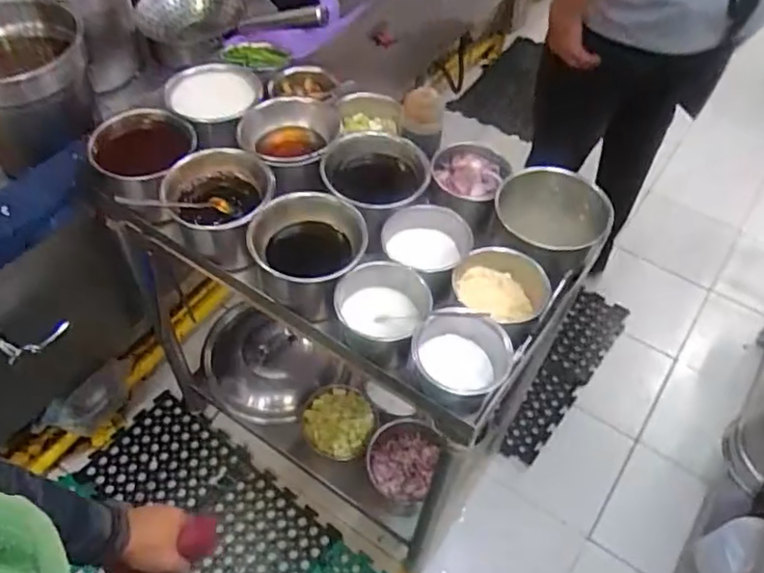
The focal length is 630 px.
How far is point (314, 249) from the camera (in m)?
0.81
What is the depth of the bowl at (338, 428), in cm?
137.5
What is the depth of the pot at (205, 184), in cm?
91.8
